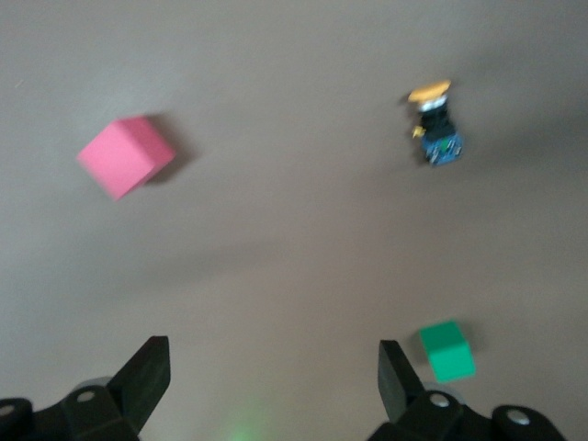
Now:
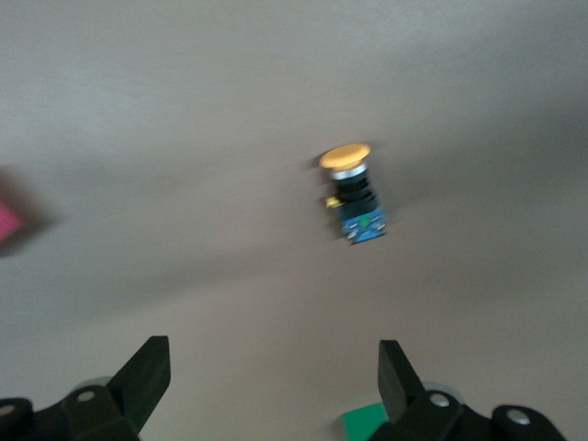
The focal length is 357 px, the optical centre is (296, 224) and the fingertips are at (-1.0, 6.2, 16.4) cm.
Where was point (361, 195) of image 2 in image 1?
[442, 124]
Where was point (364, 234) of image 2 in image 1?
[443, 158]
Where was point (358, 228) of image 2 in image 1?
[438, 153]
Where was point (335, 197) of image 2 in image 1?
[420, 126]
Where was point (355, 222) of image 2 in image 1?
[435, 148]
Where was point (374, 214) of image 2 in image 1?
[453, 139]
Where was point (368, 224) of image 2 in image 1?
[447, 149]
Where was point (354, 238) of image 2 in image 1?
[434, 161]
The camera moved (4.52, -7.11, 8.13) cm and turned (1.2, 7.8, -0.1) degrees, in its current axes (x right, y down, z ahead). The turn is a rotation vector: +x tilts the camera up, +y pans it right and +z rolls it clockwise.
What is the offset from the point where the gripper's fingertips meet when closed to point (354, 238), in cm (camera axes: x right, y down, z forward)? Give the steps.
In image 1: (434, 161)
Lens distortion: small
Corrected for the turn = (434, 161) rotated by (-1.2, -7.8, 0.1) degrees = (380, 171)
Parallax in y = 171 - 238 = -67 px
Pixels from centre = 171 - 224 = -53 px
Depth = (focal length * move down - pixels from centre * move ahead) / parallax = (357 * (-7.11) - (-53) * 8.13) / (-67) = (-2538.27 - (-430.89)) / (-67) = -2107.38 / (-67) = 31.5 cm
Right of the camera = (x - centre x) * depth / focal length = (354 - 296) * 31.5 / 357 = 5.1 cm
Down from the camera = (y - centre y) * depth / focal length = (238 - 224) * 31.5 / 357 = 1.2 cm
Offset = (right, down, depth) - fingertips = (5.1, 1.2, 31.5) - (-1.0, 6.2, 16.4) = (6.1, -5.0, 15.1) cm
Is that point where the fingertips would close? no
